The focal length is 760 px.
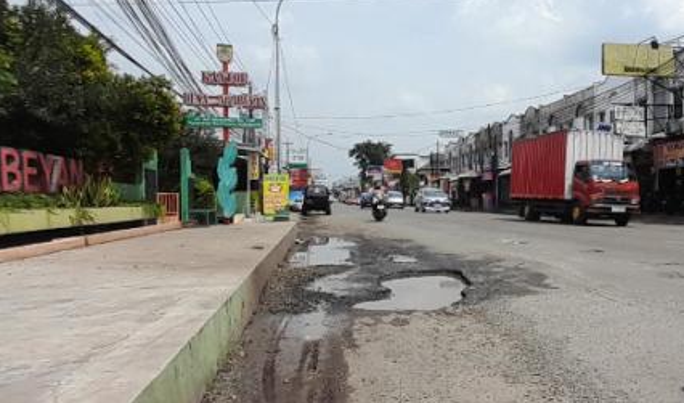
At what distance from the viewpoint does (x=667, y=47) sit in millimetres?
34833

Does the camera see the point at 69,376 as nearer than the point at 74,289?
Yes

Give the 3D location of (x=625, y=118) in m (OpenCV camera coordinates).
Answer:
(13.18, -3.88, 34.59)

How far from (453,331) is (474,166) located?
210 ft

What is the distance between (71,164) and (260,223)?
27.6ft

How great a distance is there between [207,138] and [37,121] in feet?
59.0

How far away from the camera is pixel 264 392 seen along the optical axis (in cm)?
513

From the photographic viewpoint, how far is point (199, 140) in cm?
3234

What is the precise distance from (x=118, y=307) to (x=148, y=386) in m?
2.93

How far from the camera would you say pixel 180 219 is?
74.3ft

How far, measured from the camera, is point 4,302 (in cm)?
688

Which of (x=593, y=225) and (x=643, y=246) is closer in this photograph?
(x=643, y=246)

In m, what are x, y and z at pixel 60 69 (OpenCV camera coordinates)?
(-5.77, -2.71, 15.75)

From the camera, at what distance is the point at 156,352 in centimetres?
447

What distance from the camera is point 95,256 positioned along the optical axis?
11629mm

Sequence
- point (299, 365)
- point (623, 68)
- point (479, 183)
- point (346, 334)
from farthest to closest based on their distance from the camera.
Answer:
1. point (479, 183)
2. point (623, 68)
3. point (346, 334)
4. point (299, 365)

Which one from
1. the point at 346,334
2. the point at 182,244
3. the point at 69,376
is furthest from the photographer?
the point at 182,244

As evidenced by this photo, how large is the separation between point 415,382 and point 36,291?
428cm

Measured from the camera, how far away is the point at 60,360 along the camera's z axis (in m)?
4.52

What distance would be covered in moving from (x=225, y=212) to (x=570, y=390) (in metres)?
19.8

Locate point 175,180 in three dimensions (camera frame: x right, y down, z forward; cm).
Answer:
(-557, -71, 2575)

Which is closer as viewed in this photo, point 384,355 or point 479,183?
point 384,355

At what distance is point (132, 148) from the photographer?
1754 centimetres
